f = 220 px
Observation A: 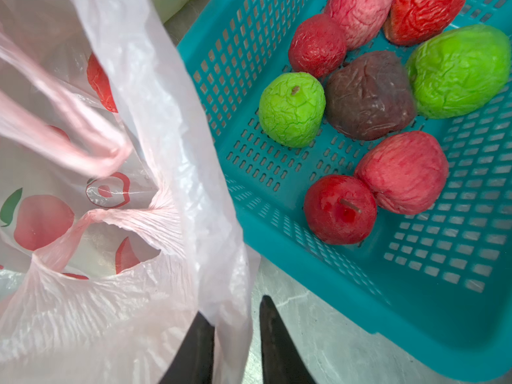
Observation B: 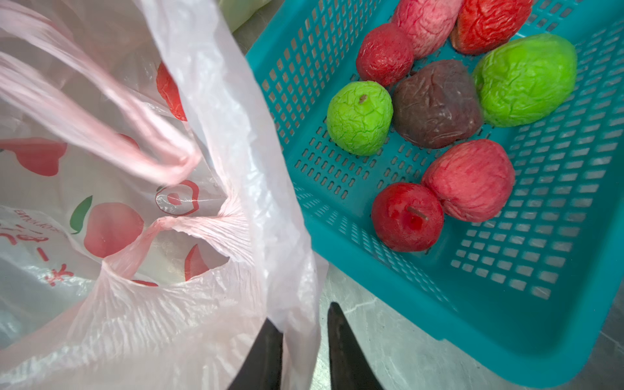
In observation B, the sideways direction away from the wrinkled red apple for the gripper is left.
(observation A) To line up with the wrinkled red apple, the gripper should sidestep right.
